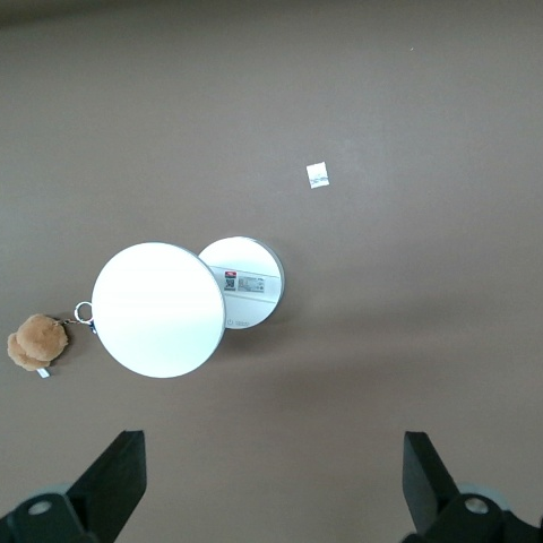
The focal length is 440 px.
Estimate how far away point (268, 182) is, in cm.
57.3
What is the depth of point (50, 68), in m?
0.57
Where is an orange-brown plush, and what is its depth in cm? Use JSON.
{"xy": [40, 339], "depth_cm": 57.8}
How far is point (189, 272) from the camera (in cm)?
36.3
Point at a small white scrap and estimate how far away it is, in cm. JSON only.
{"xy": [316, 170], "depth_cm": 56.8}
